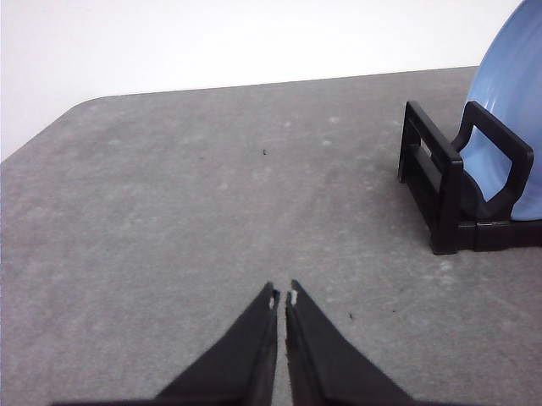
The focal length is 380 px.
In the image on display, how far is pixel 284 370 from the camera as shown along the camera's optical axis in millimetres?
227

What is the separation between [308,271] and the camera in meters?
0.292

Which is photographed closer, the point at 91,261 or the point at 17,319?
the point at 17,319

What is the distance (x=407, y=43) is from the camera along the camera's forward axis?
0.664 meters

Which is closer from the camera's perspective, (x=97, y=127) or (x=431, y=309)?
(x=431, y=309)

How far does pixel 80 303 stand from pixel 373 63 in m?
0.597

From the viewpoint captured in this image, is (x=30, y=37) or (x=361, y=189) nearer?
(x=361, y=189)

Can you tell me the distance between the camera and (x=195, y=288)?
0.937 feet

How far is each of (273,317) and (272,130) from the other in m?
0.441

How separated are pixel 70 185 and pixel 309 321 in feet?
1.391

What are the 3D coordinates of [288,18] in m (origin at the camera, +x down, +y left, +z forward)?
(-0.308, -0.011, 0.645)

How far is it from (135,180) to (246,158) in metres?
0.128

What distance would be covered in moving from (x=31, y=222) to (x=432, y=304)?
37.0cm

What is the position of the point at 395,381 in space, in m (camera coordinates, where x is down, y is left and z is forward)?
(0.099, -0.062, 0.214)

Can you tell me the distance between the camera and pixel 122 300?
283 mm

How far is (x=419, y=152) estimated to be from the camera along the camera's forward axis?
349 mm

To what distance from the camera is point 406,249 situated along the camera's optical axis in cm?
30.3

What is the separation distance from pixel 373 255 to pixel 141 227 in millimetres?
210

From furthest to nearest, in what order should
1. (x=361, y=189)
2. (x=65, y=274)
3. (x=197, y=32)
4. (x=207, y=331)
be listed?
(x=197, y=32), (x=361, y=189), (x=65, y=274), (x=207, y=331)

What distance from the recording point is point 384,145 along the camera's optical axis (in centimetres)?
45.5

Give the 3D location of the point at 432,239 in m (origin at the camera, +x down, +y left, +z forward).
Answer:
(0.029, -0.117, 0.300)

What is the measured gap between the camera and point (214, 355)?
81mm

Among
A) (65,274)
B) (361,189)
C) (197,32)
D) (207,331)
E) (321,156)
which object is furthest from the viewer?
(197,32)
